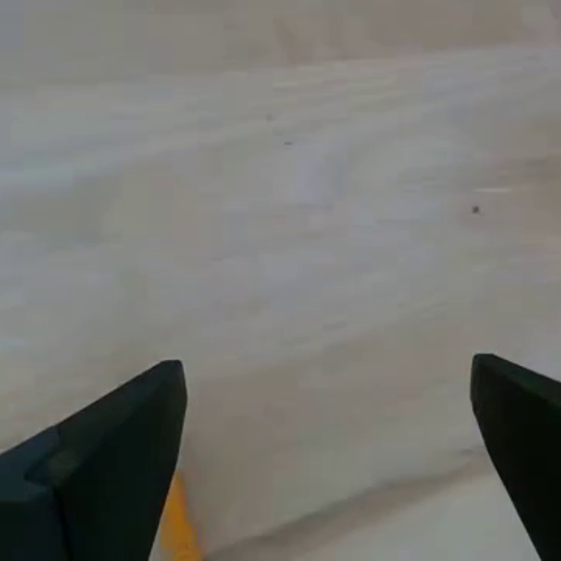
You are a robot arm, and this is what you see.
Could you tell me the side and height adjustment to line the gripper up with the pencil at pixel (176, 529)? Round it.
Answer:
0.04 m left, then 0.06 m down
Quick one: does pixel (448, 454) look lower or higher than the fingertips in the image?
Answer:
lower
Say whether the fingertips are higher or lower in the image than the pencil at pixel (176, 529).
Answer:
higher
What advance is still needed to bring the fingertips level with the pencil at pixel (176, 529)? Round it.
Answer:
0.01 m
